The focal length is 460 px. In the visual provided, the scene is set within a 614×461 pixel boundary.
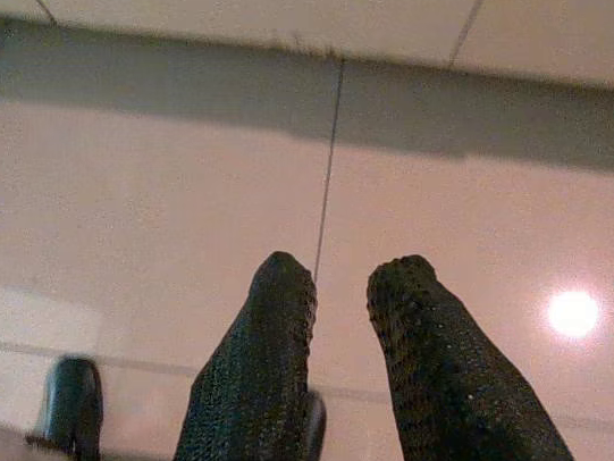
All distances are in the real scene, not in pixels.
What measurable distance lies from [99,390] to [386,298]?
645 millimetres

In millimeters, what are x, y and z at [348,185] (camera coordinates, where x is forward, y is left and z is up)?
(726, -67, 72)

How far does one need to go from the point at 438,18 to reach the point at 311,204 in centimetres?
31.4

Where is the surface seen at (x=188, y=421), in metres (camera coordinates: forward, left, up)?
(0.063, 0.016, -0.027)

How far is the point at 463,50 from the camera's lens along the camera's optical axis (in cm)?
66.1

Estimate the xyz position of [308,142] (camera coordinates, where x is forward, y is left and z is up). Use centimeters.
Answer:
(74.8, -0.2, 14.4)

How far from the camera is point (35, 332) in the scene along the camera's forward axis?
660 mm

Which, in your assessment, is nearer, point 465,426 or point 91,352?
point 465,426

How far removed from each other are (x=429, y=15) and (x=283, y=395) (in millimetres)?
644

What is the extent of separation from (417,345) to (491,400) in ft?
0.05

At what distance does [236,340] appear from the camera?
0.07m

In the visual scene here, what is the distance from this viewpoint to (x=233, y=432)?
0.06m

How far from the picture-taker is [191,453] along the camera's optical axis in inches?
2.28

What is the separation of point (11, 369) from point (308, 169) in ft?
1.72

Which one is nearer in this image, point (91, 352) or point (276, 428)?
point (276, 428)

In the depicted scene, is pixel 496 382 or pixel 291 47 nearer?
pixel 496 382

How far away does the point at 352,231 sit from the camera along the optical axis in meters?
0.70

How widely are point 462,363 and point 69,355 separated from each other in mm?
709

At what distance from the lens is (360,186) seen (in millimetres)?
726

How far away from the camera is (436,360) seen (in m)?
0.07

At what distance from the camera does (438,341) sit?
0.227 feet
